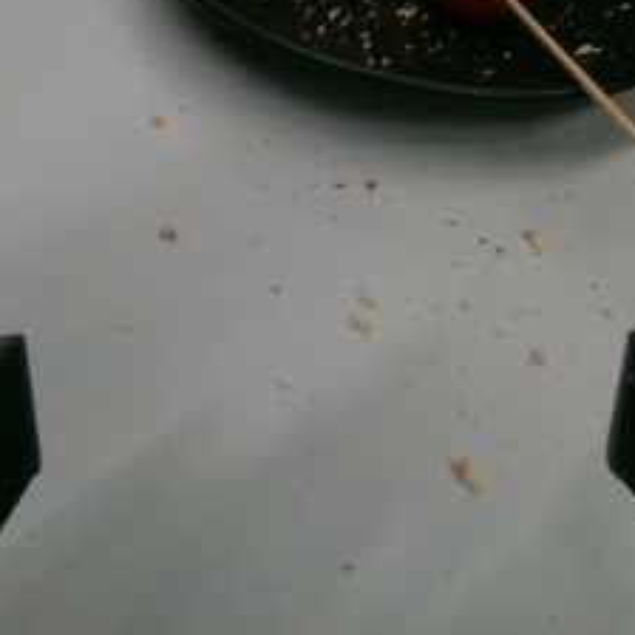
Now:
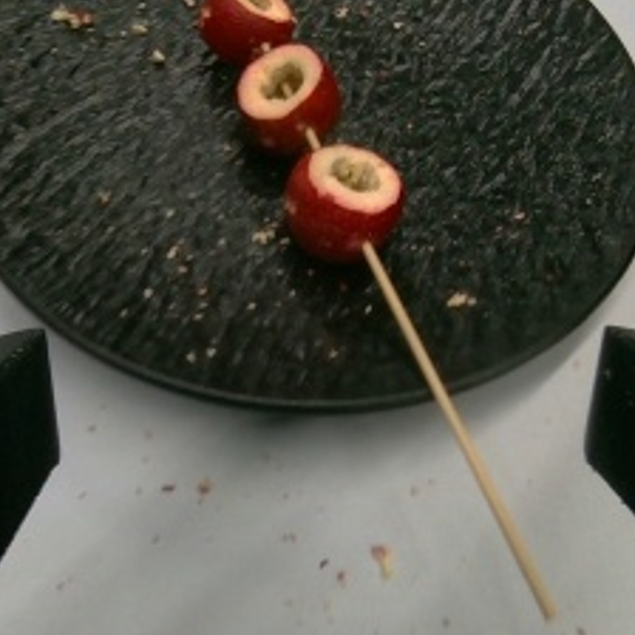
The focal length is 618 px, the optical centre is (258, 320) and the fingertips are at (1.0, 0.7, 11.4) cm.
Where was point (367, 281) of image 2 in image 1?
[509, 35]
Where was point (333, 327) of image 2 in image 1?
[480, 62]
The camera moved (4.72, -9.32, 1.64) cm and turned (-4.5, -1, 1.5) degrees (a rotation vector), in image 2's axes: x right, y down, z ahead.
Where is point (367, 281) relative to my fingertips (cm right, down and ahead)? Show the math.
In image 1: (509, 35)
Lens distortion: small
Corrected for the turn = (509, 35) rotated by (4.5, 1, -1.5) degrees = (524, -36)
Shift in y = -36 - 281 = -317 px
Pixels from centre = -36 - 320 = -356 px
Depth = (focal length * move down - pixels from centre * move ahead) / shift = (618 * (-9.32) - (-356) * 1.64) / (-317) = (-5759.76 - (-583.84)) / (-317) = -5175.92 / (-317) = 16.3 cm
Right of the camera = (x - centre x) * depth / focal length = (367 - 258) * 16.3 / 618 = 2.9 cm
Down from the camera = (y - centre y) * depth / focal length = (281 - 320) * 16.3 / 618 = -1.0 cm
Offset = (right, down, depth) - fingertips = (2.9, -1.0, 16.3) - (1.0, 0.7, 11.4) = (1.9, -1.7, 4.9) cm
Between the fingers? no
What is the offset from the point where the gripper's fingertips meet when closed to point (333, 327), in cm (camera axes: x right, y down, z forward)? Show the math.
In image 1: (480, 62)
Lens distortion: small
Corrected for the turn = (480, 62) rotated by (4.5, 1, -1.5) degrees = (493, -5)
Shift in y = -5 - 327 = -332 px
Pixels from centre = -5 - 320 = -325 px
Depth = (focal length * move down - pixels from centre * move ahead) / shift = (618 * (-9.32) - (-325) * 1.64) / (-332) = (-5759.76 - (-533)) / (-332) = -5226.76 / (-332) = 15.7 cm
Right of the camera = (x - centre x) * depth / focal length = (333 - 258) * 15.7 / 618 = 1.9 cm
Down from the camera = (y - centre y) * depth / focal length = (327 - 320) * 15.7 / 618 = 0.2 cm
Offset = (right, down, depth) - fingertips = (1.9, 0.2, 15.7) - (1.0, 0.7, 11.4) = (0.9, -0.5, 4.3) cm
Between the fingers? no
